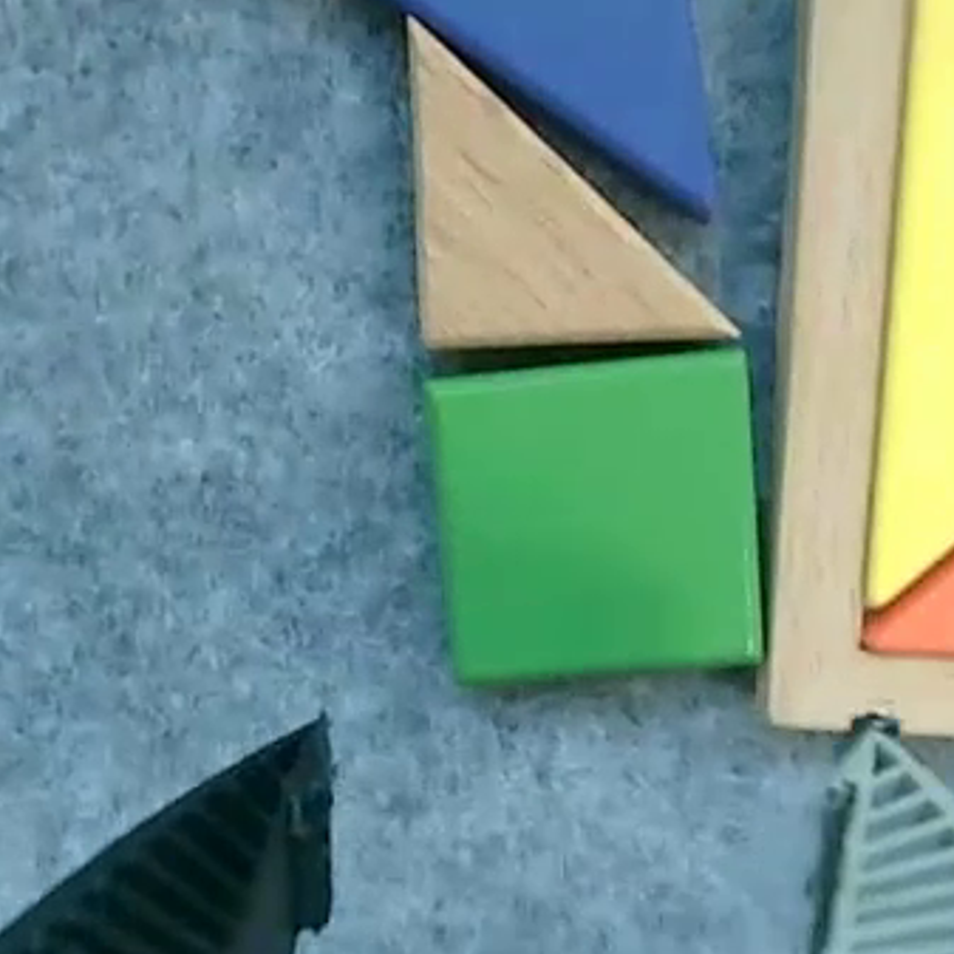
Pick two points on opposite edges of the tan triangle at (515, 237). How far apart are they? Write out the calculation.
Physical size ≈ 2.3 cm
Edge pixels: (422, 335), (577, 174)
Size in the image = √((577 − 422)² + (335 − 174)²) = 223 px
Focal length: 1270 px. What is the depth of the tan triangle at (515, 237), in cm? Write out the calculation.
Distance from the camera = focal length × physical size ÷ size in the image = 1270 × 2.3 ÷ 223 = 13.1 cm
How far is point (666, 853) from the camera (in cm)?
15.9
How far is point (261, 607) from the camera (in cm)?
15.7
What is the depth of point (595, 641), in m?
0.145
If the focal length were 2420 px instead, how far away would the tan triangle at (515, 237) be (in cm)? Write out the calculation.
Distance from the camera = focal length × physical size ÷ size in the image = 2420 × 2.3 ÷ 223 = 25.0 cm
